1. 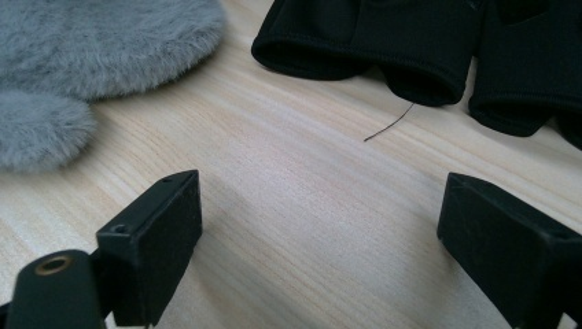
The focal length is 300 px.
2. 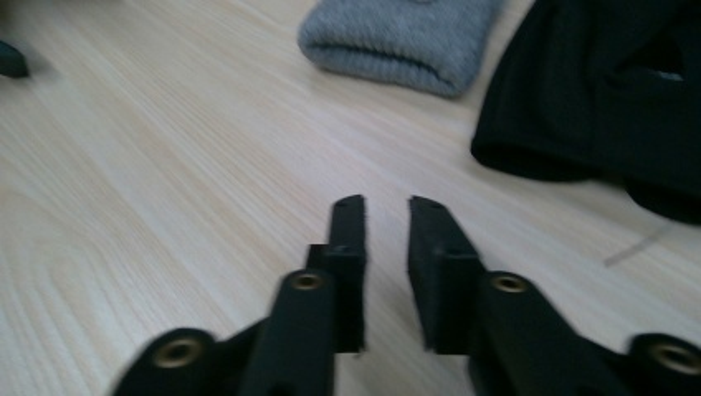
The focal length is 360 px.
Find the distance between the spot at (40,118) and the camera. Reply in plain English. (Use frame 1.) Somewhere near 111 mm.
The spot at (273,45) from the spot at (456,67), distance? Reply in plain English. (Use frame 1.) Close to 75 mm.
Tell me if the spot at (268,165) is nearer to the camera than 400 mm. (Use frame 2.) Yes.
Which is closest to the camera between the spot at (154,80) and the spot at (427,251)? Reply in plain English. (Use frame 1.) Closer: the spot at (427,251)
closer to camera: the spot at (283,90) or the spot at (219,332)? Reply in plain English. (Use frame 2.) The spot at (219,332) is nearer.
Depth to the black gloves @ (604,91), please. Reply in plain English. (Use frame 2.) About 145 mm.
